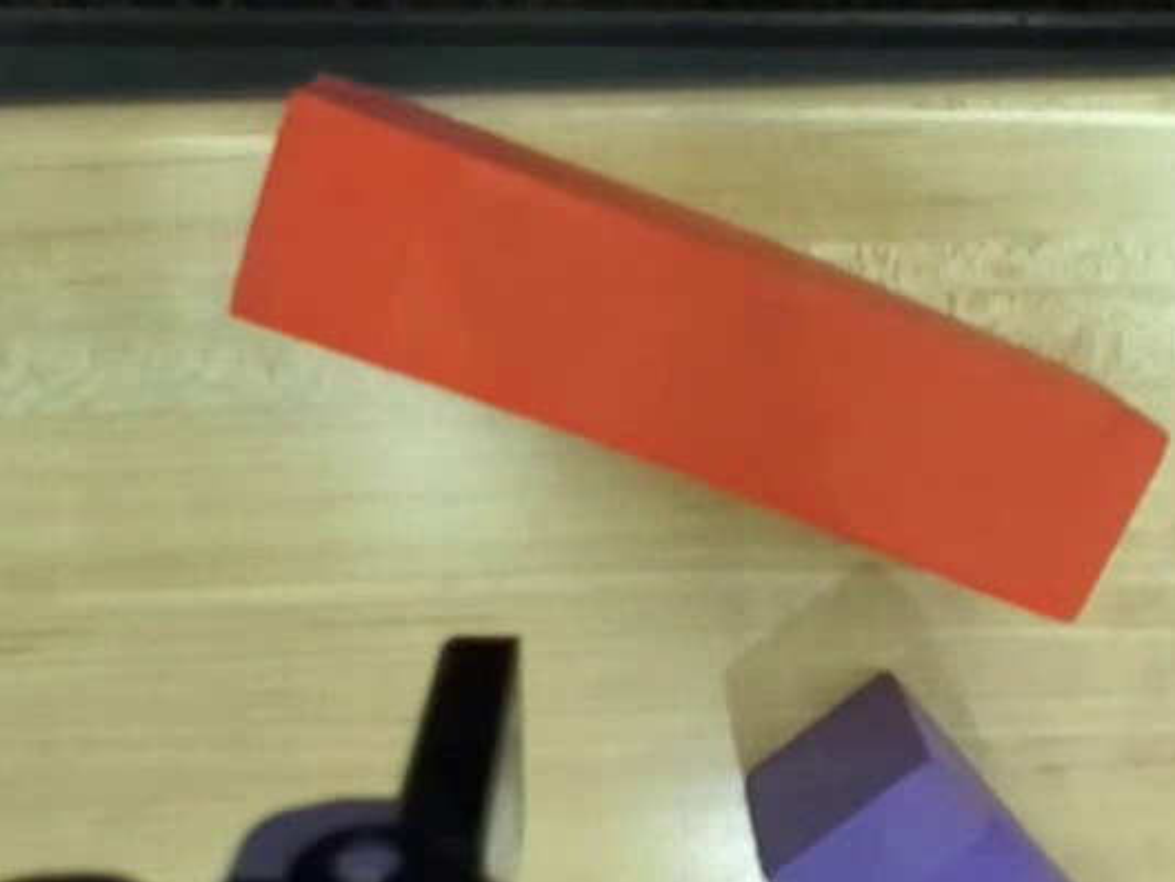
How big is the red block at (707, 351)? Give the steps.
Actual size ≈ 14.8 cm
Edge pixels: (262, 187), (1133, 508)
Size in pixels = √((1133 - 262)² + (508 - 187)²) = 928 px
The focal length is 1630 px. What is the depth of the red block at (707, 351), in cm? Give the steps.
Distance = focal length × actual size / size in pixels = 1630 × 14.8 / 928 = 26.0 cm
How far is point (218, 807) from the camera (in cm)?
31.8
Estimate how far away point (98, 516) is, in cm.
29.8
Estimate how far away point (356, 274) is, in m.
0.249
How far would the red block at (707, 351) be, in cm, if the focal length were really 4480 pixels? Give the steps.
Distance = focal length × actual size / size in pixels = 4480 × 14.8 / 928 = 71.4 cm
